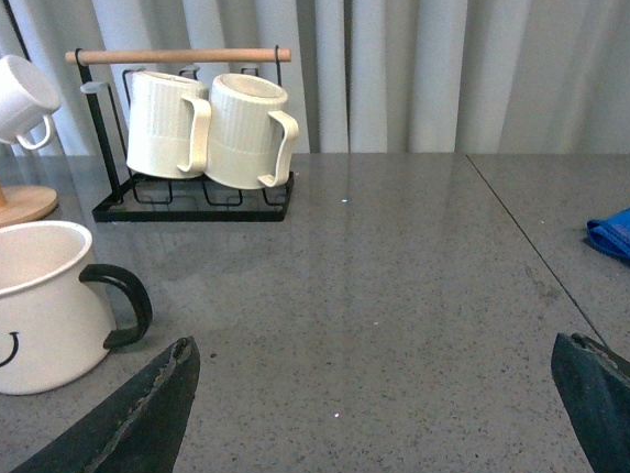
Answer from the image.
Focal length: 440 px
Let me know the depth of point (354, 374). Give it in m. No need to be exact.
0.30
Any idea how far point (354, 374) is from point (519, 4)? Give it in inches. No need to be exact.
22
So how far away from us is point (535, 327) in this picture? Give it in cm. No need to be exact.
33
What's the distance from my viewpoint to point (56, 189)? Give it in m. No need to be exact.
0.62
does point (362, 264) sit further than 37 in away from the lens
no
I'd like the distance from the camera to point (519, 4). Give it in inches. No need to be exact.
23
